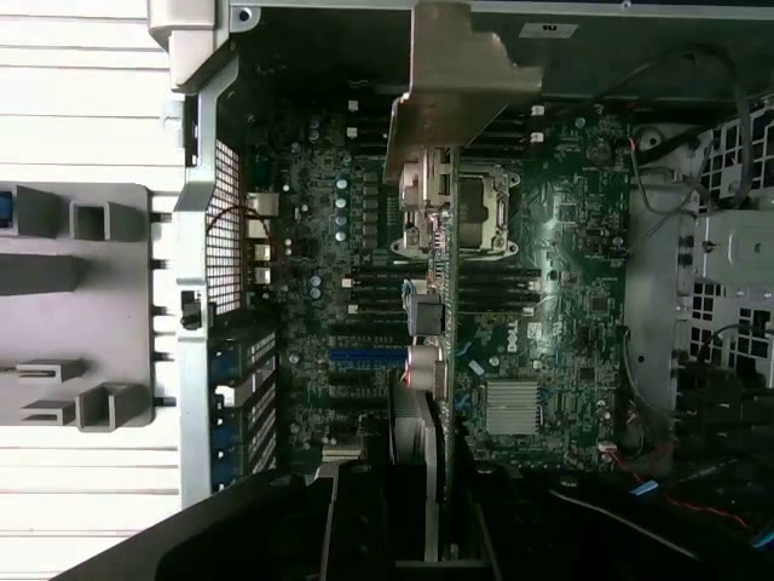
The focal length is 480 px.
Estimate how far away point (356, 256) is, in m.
0.387
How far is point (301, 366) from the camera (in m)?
0.394
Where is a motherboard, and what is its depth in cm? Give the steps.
Pixel: (336, 263)
Edges: (250, 293), (623, 293)
Span in the image = 623 - 250 = 373 px
Actual span: about 30.4 cm
Depth = focal length * actual span / span in the image = 480 * 30.4 / 373 = 39.1 cm
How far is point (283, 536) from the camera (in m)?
0.096
